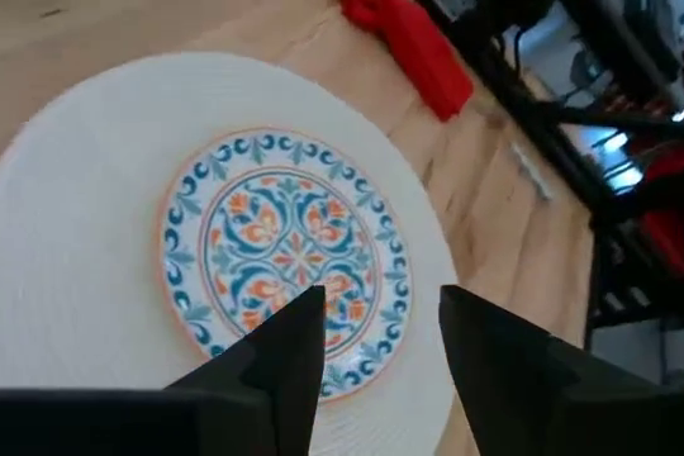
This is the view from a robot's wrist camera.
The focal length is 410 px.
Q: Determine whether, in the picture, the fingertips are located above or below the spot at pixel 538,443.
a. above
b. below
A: a. above
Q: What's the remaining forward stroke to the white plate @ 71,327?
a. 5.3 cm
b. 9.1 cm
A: b. 9.1 cm
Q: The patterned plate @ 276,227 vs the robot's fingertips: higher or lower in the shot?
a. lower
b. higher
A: b. higher
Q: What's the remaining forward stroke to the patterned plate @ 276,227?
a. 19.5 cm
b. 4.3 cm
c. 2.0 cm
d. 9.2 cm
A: a. 19.5 cm
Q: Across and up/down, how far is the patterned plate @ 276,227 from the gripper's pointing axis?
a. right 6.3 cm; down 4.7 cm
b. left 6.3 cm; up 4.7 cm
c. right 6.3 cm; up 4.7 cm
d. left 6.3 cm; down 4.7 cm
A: d. left 6.3 cm; down 4.7 cm
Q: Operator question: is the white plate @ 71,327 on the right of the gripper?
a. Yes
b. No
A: b. No
